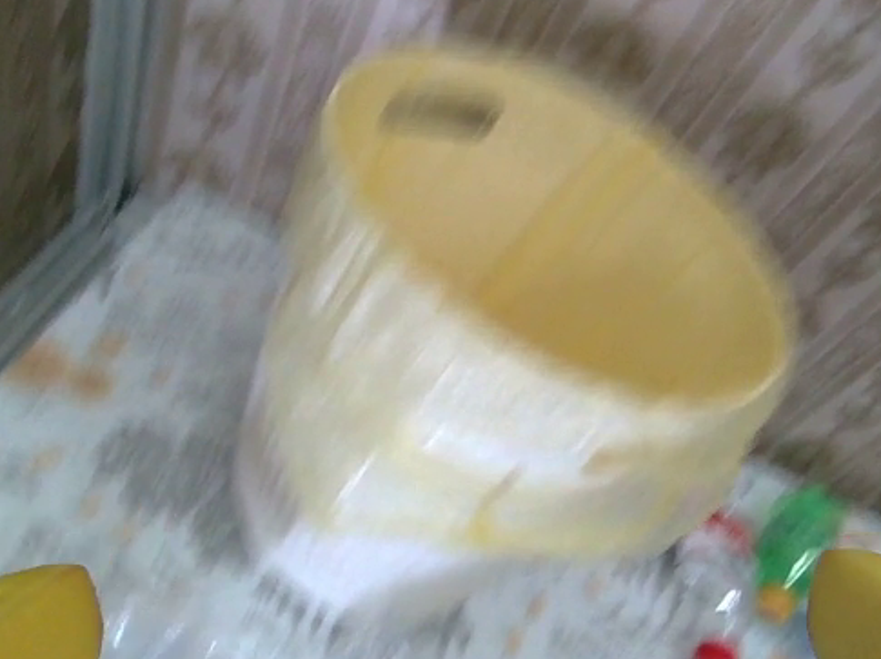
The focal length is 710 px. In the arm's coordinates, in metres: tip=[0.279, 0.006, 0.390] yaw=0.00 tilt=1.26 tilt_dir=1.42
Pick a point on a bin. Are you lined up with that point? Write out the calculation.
Bin: at (447, 423)
Going straight down, the gripper lands: below the image
Gap right in the image ≈ 0.054 m
Gap up in the image ≈ 0.127 m
Image right, in the arm's axes = (cos(yaw), sin(yaw)) = (cos(0.00), sin(0.00)) = (1.000, 0.000)
Image up, in the arm's axes = (-sin(yaw), cos(yaw)) = (0.000, 1.000)
Move = gap right × image right + gap up × image up = 0.054 × (1.000, 0.000) + 0.127 × (0.000, 1.000) = (0.054, 0.127) m
Target = tip + move = (0.279, 0.006) + (0.054, 0.127) = (0.333, 0.133) m
Length of the move = √(0.054² + 0.127²) = 0.138 m
Lined up (within 0.02 m)? 0.138 ≥ 0.02, so no
